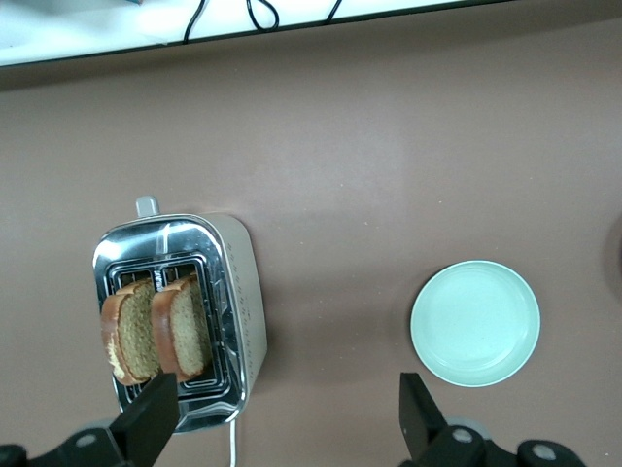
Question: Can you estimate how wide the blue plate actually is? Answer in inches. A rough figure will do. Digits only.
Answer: 8

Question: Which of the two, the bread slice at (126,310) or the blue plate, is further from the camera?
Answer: blue plate

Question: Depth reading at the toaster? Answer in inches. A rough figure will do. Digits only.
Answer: 16

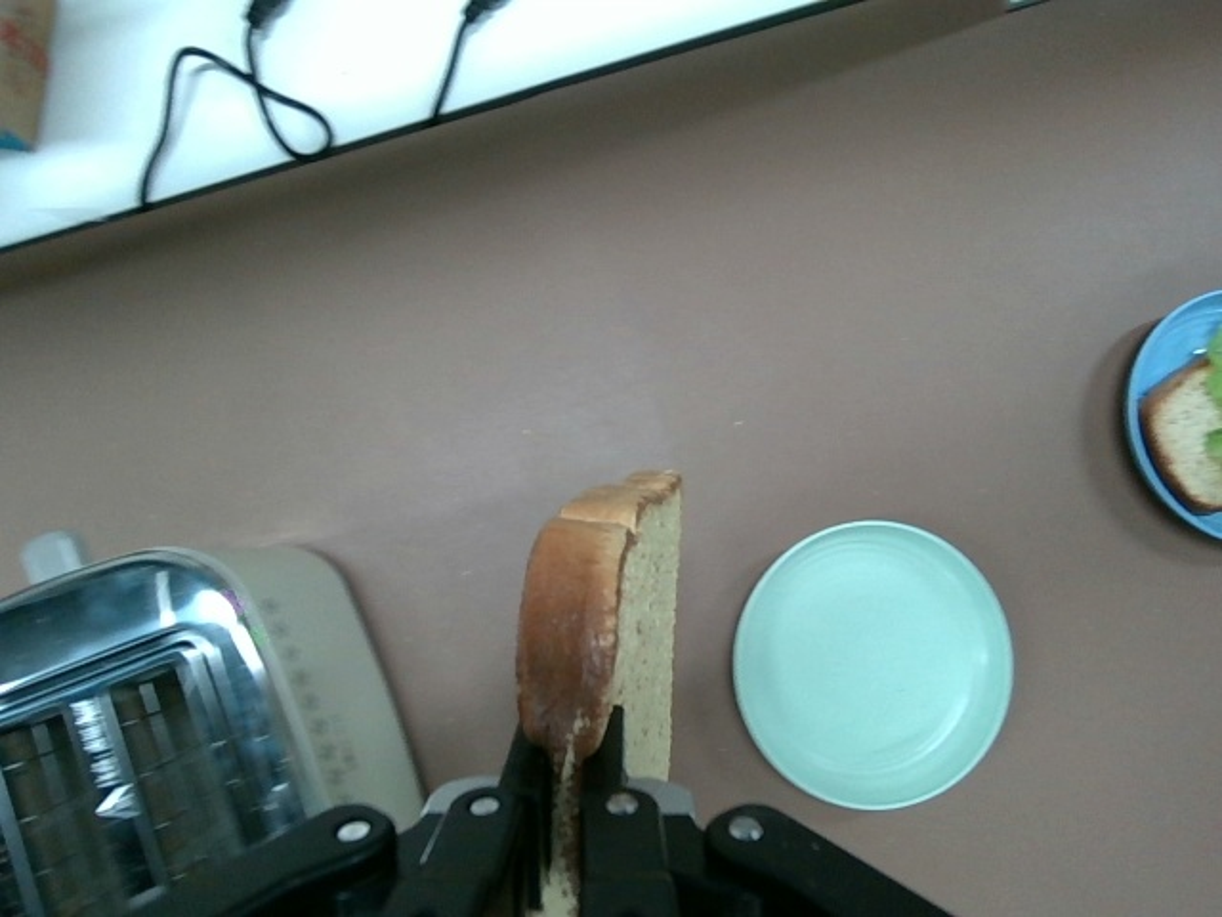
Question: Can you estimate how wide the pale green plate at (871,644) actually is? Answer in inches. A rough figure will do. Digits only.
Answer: 8

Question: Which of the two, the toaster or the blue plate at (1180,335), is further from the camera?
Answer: blue plate

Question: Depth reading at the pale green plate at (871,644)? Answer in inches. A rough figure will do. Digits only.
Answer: 21

